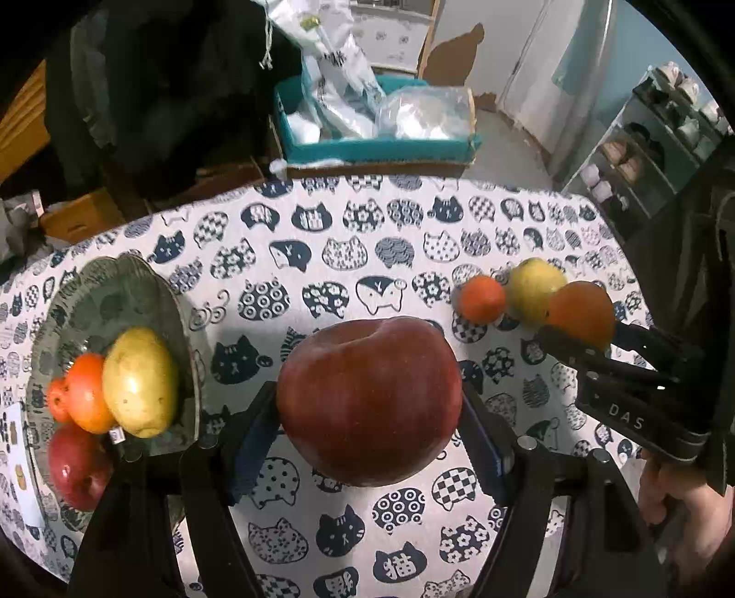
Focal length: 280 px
Q: Find the depth of the surface at (178, 448).
Options: 25.3 centimetres | 16.2 centimetres
A: 16.2 centimetres
Q: Does the surface at (501, 167) lie farther from the camera than the surface at (268, 222)?
Options: No | Yes
A: Yes
Q: Assess if the surface at (404, 520) is at a larger distance from the camera than the surface at (408, 294).
Options: Yes | No
A: No
Q: Could you check if the surface at (174, 343) is closer to the camera than 27 centimetres?
Options: No | Yes
A: Yes
